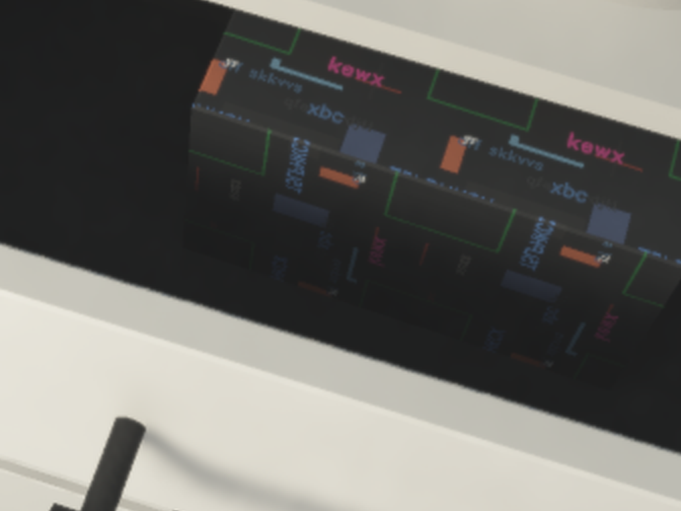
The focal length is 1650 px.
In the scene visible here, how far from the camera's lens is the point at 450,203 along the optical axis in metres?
0.415

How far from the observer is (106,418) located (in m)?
0.402

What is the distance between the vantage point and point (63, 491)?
0.705 meters

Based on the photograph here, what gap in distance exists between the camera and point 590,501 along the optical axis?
1.190ft

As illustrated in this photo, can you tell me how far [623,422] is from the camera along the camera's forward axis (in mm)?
471

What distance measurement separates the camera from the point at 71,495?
0.706 meters

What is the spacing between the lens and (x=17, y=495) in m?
0.728

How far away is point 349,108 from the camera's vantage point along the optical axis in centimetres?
41.8
